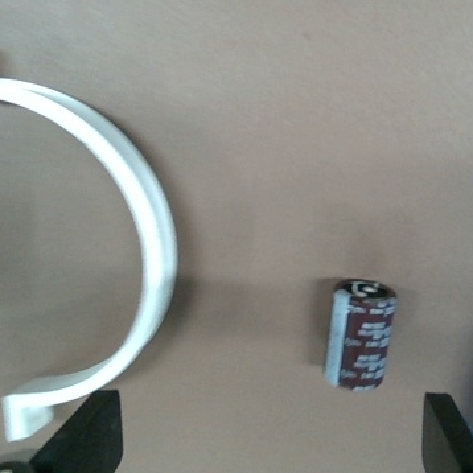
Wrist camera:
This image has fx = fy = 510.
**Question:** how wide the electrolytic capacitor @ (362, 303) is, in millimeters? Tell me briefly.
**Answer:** The true width of the electrolytic capacitor @ (362, 303) is 27 mm.

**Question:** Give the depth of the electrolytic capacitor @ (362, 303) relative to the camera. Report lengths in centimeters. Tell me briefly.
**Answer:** From where the picture was taken, the electrolytic capacitor @ (362, 303) is about 22.9 cm away.

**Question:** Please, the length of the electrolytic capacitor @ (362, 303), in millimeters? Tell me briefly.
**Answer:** The estimated length of the electrolytic capacitor @ (362, 303) is 52 mm.

